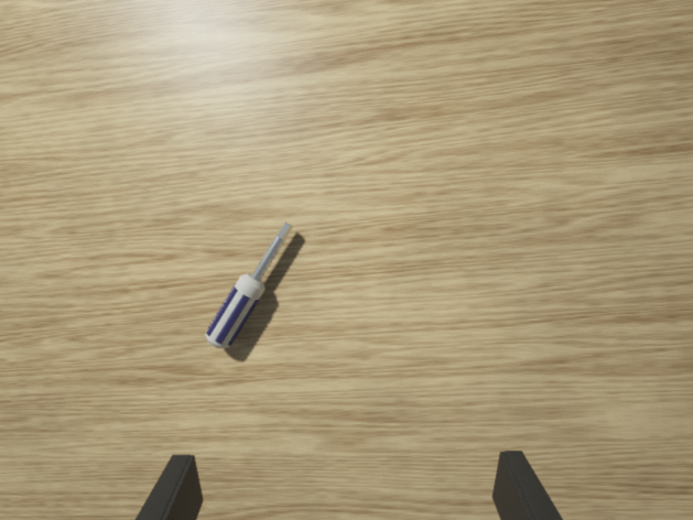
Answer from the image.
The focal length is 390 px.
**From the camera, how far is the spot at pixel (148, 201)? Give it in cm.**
Its depth is about 26.1 centimetres.

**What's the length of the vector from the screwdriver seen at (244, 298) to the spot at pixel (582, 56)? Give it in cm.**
It comes to 24.6 centimetres.

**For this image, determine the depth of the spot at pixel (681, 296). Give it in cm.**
About 22.3 centimetres from the camera.

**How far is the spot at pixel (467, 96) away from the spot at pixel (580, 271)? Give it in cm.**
It's about 12.5 centimetres.

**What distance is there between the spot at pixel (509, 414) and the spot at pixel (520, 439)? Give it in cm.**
approx 1.6 centimetres

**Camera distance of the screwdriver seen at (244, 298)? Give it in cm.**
It's about 23.5 centimetres away.

